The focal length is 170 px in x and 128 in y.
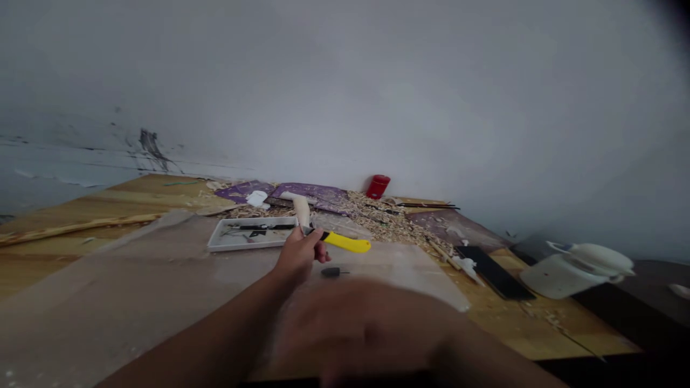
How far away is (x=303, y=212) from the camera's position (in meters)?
0.304

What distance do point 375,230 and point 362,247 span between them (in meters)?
0.146

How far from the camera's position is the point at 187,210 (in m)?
0.429

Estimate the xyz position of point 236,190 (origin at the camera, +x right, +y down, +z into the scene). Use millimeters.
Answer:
(-354, -10, 580)

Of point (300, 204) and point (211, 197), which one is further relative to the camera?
point (211, 197)

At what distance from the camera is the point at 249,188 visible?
0.599 meters

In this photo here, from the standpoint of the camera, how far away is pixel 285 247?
0.864ft

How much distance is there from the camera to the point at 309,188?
2.185 ft

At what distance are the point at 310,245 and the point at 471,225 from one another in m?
0.654

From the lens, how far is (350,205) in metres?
0.588

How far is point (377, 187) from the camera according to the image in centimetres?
66.4

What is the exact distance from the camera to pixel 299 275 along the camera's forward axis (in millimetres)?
227

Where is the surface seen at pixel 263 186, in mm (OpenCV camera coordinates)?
(-283, -30, 631)

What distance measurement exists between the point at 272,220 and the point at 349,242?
0.231 m

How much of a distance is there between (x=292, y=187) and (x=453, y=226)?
2.003 ft

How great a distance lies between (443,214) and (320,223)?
510 mm

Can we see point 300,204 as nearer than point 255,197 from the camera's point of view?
Yes

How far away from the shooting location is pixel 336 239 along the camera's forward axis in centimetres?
32.0

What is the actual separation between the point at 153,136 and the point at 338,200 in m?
0.661

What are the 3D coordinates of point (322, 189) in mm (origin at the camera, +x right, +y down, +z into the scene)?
(-68, -13, 674)
